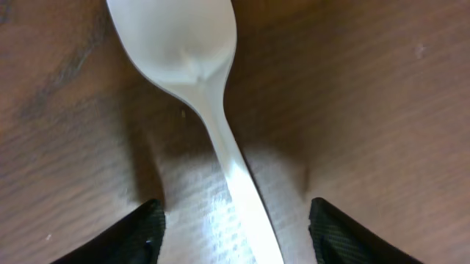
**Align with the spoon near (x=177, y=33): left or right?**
Left

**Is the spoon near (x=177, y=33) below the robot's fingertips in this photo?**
No

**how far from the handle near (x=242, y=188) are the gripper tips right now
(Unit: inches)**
0.5 in

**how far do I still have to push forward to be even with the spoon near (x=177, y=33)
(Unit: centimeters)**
1.0 cm

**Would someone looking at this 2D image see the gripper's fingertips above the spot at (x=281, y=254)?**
Yes

